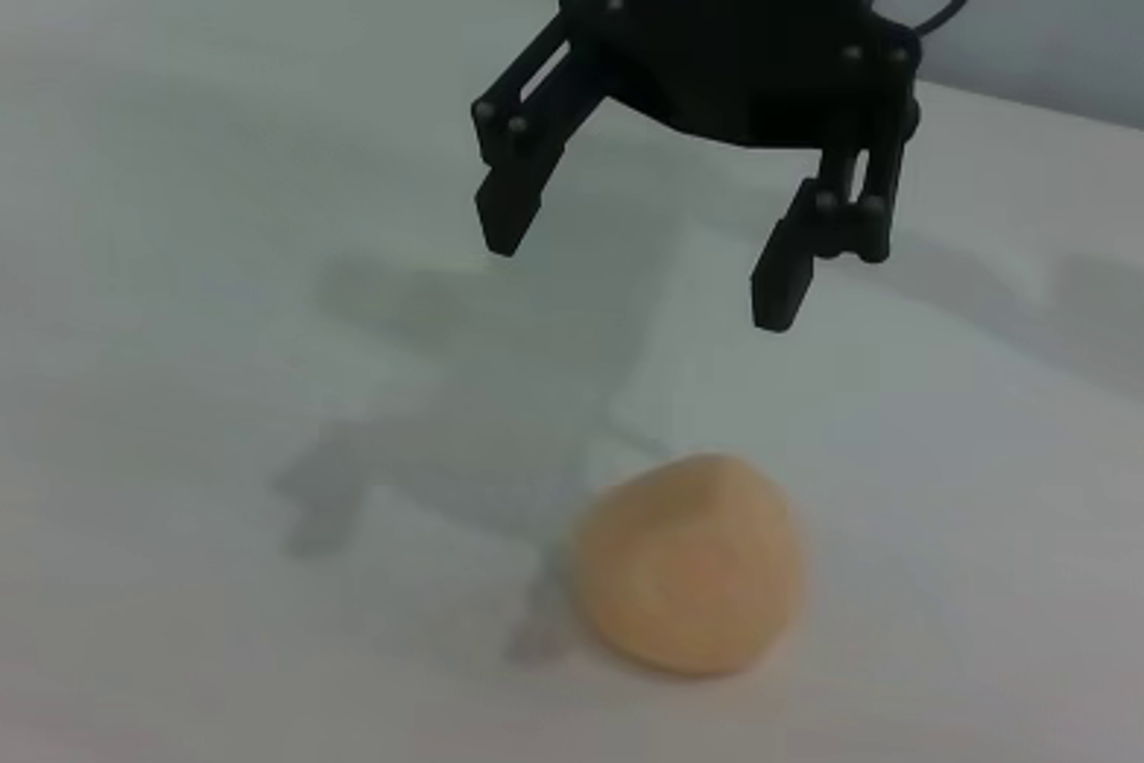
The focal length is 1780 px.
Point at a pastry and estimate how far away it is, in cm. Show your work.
Position in the image: (691, 562)
Edge pixels: (566, 565), (806, 565)
Size in the image = 806 − 566 = 240 px
Actual size ≈ 6.2 cm
Depth = focal length × actual size ÷ size in the image = 1780 × 6.2 ÷ 240 = 46.0 cm
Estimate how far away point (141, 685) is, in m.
0.421
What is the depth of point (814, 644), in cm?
47.6
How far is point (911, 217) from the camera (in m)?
0.750
